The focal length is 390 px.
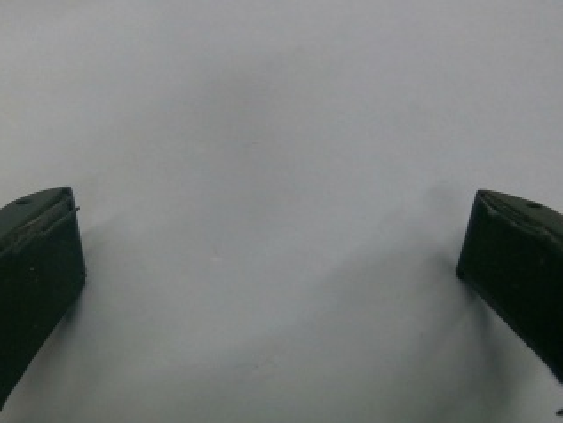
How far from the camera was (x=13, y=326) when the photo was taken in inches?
2.44

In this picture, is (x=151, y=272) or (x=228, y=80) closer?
(x=151, y=272)

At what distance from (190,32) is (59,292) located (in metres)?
0.100

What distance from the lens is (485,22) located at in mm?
156

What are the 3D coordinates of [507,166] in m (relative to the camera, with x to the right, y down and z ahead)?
(0.074, -0.015, 0.133)

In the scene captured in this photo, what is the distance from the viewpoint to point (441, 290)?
4.51 inches

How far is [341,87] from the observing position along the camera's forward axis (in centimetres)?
13.6

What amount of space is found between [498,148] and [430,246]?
4.4 cm

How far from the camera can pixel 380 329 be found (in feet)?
0.362

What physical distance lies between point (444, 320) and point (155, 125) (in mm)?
105

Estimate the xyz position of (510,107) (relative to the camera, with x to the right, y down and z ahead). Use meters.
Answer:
(0.080, -0.036, 0.142)

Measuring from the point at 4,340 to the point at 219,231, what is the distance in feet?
0.202

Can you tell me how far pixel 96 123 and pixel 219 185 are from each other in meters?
0.045

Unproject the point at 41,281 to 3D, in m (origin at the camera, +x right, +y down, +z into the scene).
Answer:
(-0.046, 0.014, 0.070)

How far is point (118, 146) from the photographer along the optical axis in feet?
0.383

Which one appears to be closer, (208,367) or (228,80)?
(208,367)

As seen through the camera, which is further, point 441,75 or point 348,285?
point 441,75

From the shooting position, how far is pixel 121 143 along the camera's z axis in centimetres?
11.7

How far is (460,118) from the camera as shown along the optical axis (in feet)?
0.453

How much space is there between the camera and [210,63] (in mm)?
132
